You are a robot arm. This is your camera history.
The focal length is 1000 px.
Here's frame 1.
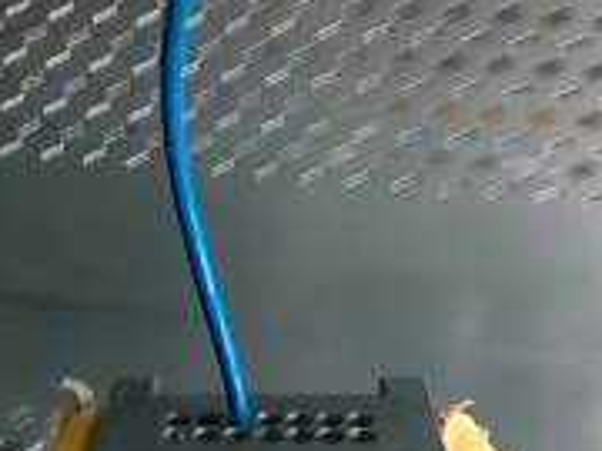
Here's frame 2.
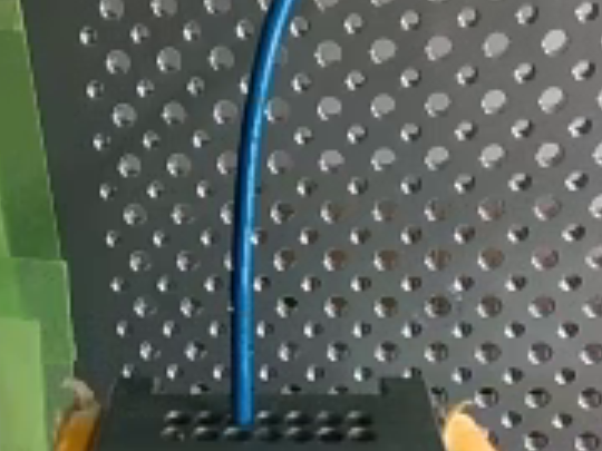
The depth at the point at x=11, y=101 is 394 millimeters.
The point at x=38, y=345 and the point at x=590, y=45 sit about 250 millimeters from each other.
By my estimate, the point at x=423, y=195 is 389 millimeters from the camera.
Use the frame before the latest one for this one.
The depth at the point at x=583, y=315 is 437 millimeters.
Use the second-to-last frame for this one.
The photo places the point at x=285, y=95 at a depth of 443 millimeters.
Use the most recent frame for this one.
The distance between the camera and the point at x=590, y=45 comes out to 367 millimeters.
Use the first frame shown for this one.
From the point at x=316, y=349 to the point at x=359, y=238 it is 53 millimeters.
